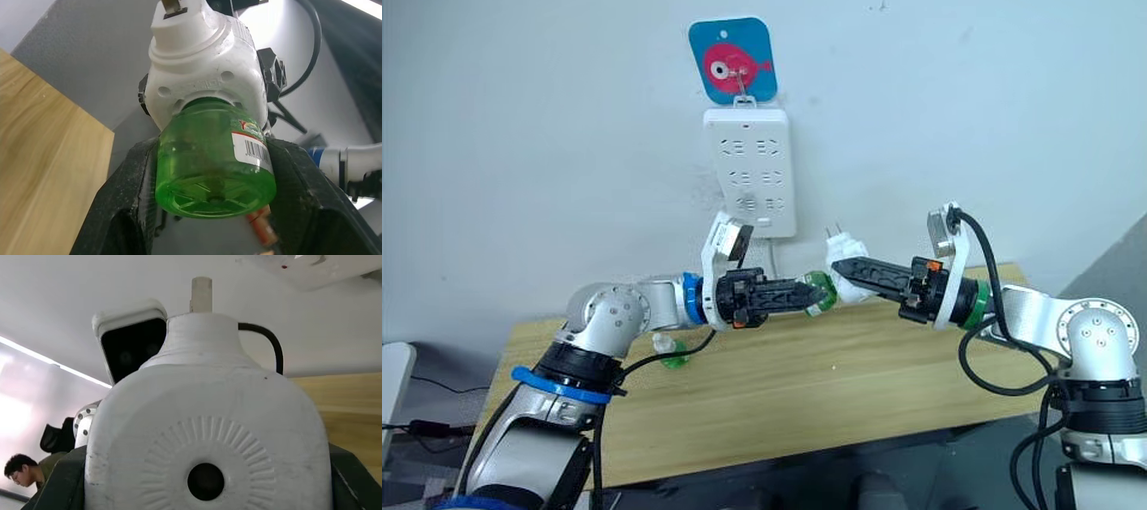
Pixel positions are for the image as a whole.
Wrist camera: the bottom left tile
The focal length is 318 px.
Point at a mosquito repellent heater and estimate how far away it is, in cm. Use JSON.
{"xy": [206, 486], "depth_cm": 7.3}
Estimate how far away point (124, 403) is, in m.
0.072
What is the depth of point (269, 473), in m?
0.070
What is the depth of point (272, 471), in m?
0.070
